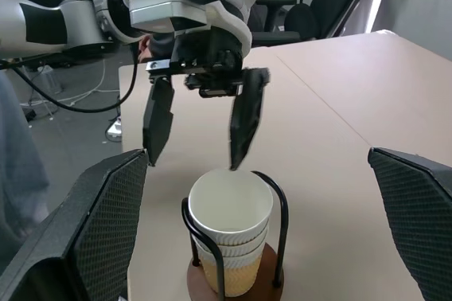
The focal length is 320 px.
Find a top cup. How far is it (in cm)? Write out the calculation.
Location: (230, 201)
Opposite edges: (199, 178), (262, 230)
Size in the image = sqrt((262 - 199)**2 + (230 - 178)**2) = 82 px
Physical size ~ 6.7 cm
Distance from the camera = focal length * physical size / size in the image = 320 * 6.7 / 82 = 26.1 cm
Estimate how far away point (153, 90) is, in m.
0.28
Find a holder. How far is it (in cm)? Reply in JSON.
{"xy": [281, 249], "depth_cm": 27.8}
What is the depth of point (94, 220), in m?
0.07
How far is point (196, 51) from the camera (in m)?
0.26
